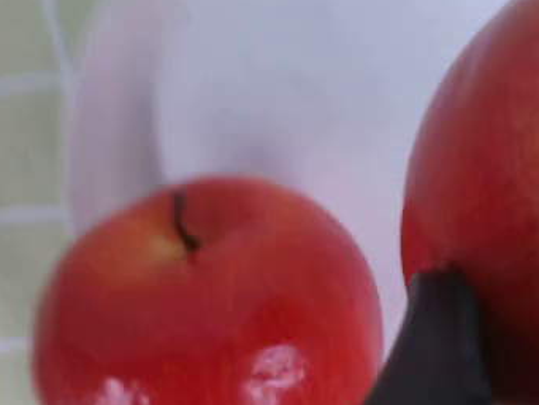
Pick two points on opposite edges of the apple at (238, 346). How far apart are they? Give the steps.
Physical size ≈ 7.7 cm
Edges: (34, 346), (381, 346)
Apparent size = 381 − 34 = 347 px
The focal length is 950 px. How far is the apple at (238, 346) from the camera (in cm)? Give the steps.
Distance from the camera = focal length × physical size / apparent size = 950 × 7.7 / 347 = 21.1 cm
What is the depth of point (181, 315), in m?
0.199
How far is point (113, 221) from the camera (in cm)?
22.4
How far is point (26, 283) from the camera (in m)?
0.296
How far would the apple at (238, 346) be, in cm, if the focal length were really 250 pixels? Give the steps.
Distance from the camera = focal length × physical size / apparent size = 250 × 7.7 / 347 = 5.5 cm
